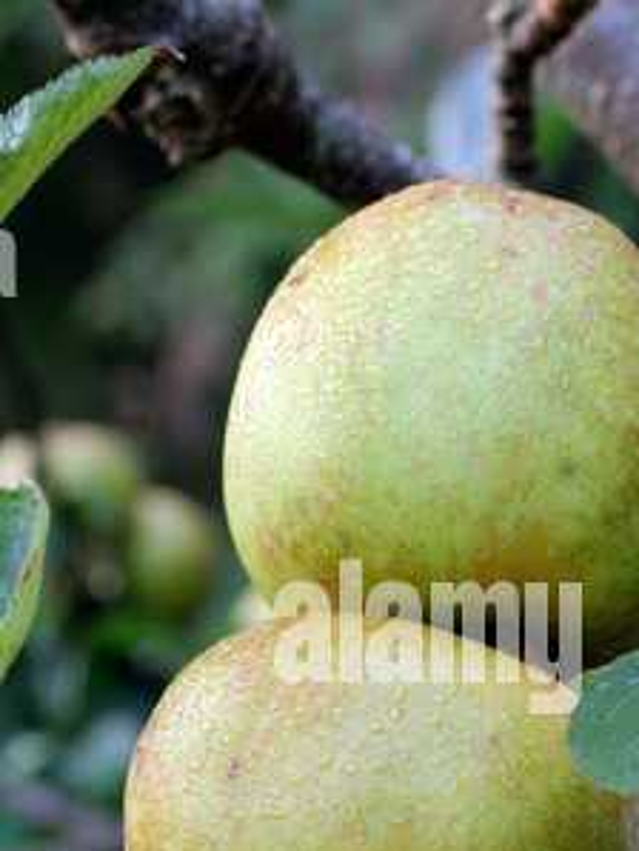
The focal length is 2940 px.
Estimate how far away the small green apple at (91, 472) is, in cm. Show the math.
Edges: (91, 422), (91, 533)
Actual span ~ 6.9 cm
Span in pixels = 533 - 422 = 111 px
Depth = focal length * actual span / span in pixels = 2940 * 6.9 / 111 = 182.8 cm
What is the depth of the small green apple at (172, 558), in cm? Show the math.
Edges: (171, 488), (171, 615)
Actual span ~ 7.8 cm
Span in pixels = 615 - 488 = 127 px
Depth = focal length * actual span / span in pixels = 2940 * 7.8 / 127 = 180.6 cm
